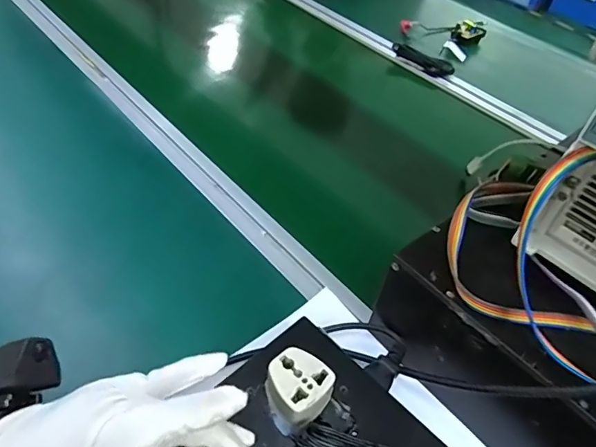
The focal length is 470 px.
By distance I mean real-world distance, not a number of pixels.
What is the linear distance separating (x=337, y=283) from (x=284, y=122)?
0.986m

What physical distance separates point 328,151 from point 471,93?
23.88 inches

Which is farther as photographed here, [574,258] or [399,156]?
[399,156]

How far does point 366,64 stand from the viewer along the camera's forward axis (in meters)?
1.238

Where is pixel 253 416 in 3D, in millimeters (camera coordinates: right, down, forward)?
(-30, 128, 315)

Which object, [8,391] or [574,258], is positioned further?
[574,258]

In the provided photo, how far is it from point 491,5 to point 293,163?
170.6 centimetres

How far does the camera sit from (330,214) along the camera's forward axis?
52.55 inches

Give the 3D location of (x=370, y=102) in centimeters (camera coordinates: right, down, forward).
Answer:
(19.8, -32.7, 128.1)

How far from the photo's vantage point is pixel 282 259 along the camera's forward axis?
19.68 inches

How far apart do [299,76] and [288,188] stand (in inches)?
12.55

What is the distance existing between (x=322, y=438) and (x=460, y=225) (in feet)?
0.603

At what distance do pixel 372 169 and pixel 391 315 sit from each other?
3.055 ft

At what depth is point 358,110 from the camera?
4.280 ft

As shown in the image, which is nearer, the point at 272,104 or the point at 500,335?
the point at 500,335

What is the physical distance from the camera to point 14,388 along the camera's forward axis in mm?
253

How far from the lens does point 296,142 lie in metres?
1.379

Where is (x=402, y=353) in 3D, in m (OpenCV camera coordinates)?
(0.082, 0.103, 0.375)

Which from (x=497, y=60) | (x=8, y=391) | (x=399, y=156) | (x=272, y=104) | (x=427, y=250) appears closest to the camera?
(x=8, y=391)

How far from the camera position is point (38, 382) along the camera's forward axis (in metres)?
0.263

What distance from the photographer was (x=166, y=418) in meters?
0.213

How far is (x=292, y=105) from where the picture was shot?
1381 millimetres

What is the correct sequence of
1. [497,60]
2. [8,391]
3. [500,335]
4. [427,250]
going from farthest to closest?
[497,60] → [427,250] → [500,335] → [8,391]
